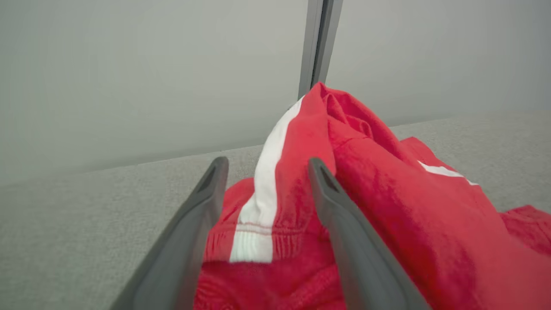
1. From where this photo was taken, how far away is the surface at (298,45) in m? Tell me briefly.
0.386 m.
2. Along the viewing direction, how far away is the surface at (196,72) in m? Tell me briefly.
The camera is 0.363 m from the surface at (196,72).
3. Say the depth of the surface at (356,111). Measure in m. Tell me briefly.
Maybe 0.174 m.
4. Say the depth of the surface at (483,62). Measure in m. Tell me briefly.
Estimated at 0.497 m.
